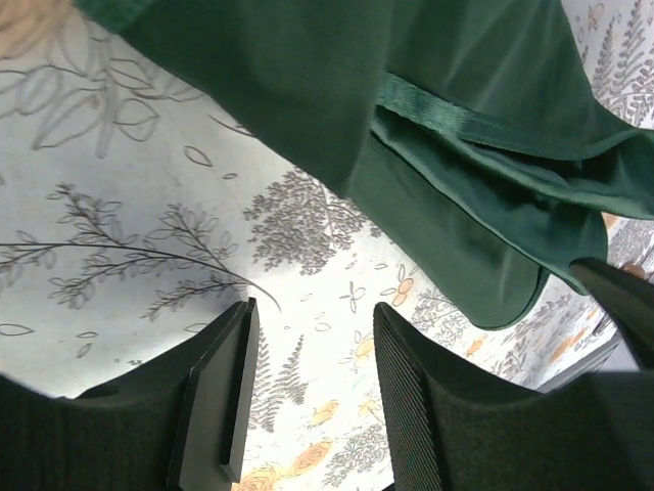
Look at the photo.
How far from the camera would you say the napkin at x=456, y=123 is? 0.134 m.
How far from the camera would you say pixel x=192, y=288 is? 0.133 m.
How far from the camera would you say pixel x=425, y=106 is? 0.124 m.
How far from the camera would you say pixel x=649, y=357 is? 0.165 m.
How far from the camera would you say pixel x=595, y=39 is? 0.198 m.
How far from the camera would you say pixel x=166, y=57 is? 0.089 m.
